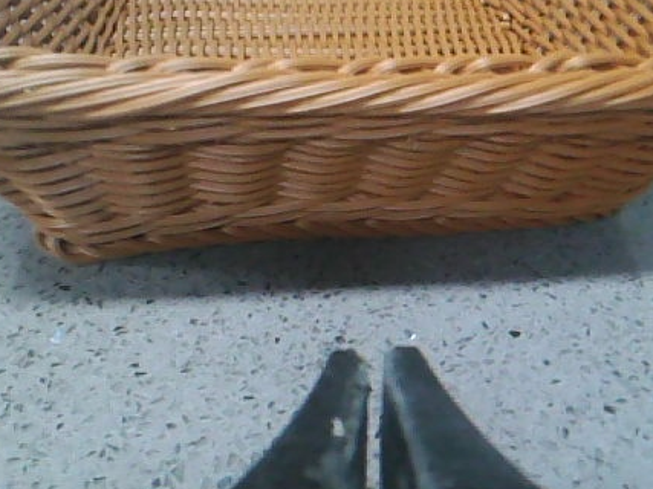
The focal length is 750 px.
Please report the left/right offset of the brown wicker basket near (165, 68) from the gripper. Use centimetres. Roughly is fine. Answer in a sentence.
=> The lateral move that lines the hand up with the brown wicker basket near (165, 68) is 4 centimetres to the left.
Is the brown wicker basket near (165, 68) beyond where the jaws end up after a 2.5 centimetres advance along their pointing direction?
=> Yes
